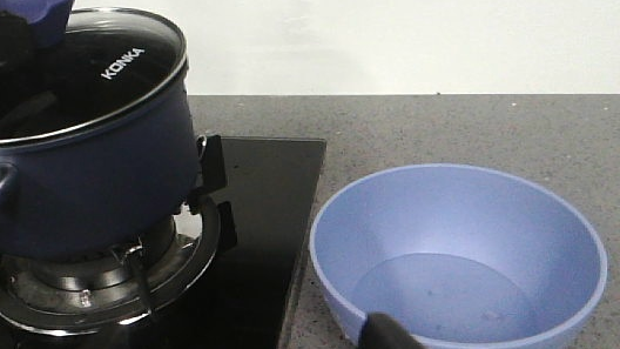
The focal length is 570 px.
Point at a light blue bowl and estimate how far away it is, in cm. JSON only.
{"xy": [477, 257], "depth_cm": 36.9}
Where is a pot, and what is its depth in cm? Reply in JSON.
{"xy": [62, 155], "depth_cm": 30.4}
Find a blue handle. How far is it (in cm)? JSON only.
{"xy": [45, 7], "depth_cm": 33.4}
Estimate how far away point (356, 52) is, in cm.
59.6
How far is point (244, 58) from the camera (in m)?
0.626
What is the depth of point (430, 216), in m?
0.374
